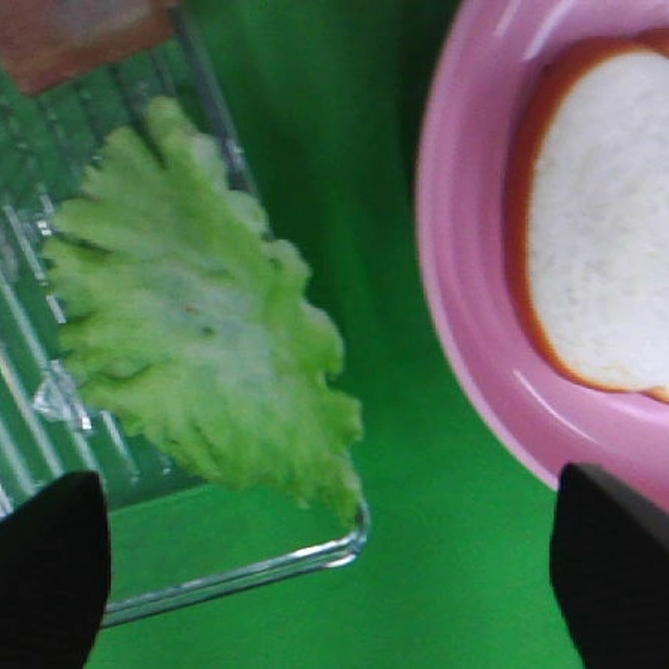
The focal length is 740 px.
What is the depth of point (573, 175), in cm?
18.7
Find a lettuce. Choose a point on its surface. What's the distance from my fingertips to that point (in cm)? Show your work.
Where the fingertips would meet: at (327, 520), depth ≈ 12.1 cm
Lettuce: at (192, 335), depth ≈ 20.9 cm
Ahead = object depth - fingertip depth = 20.9 - 12.1 = 8.8 cm
Right of the fingertips ≈ -3.8 cm
Down from the fingertips ≈ -2.9 cm
Straight-line distance = √(ahead² + right² + down²) = √(8.8² + (-3.8)² + (-2.9)²) = 10.0 cm
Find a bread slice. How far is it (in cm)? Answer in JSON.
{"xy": [657, 213], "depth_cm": 18.8}
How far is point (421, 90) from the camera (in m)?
0.199
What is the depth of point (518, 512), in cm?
24.2
